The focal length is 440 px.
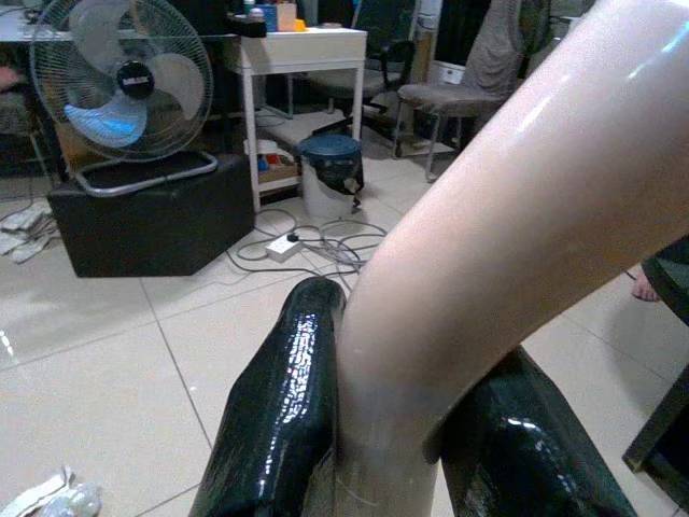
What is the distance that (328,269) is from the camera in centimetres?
138.8

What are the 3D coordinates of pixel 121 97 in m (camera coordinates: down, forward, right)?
(-0.405, 1.129, -0.578)

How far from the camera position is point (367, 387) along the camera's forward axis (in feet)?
0.214

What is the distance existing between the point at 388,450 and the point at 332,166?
1.475 meters

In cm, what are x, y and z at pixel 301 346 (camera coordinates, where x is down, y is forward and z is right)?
(1.3, 6.2, -0.6)

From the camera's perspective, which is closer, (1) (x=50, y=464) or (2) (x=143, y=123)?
(1) (x=50, y=464)

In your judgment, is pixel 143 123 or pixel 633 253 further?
pixel 143 123

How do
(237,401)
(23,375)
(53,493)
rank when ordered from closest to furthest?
(237,401) → (53,493) → (23,375)

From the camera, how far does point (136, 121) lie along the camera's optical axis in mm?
1161

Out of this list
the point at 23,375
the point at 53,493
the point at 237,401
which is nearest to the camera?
the point at 237,401

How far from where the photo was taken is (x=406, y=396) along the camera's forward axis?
0.064m

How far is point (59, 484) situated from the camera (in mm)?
825

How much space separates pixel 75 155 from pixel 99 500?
1.021 m

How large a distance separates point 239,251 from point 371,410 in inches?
56.73

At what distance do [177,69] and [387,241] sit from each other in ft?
4.268

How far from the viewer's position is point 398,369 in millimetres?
62

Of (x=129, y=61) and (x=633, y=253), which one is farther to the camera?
(x=129, y=61)

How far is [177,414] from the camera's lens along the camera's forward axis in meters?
0.946

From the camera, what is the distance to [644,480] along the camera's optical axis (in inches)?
33.72

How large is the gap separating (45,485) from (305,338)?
1.026m

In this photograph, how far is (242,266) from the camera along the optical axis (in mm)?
1393

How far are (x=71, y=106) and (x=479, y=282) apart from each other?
1.305 metres

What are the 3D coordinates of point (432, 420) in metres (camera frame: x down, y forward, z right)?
(0.025, 0.066, 0.013)
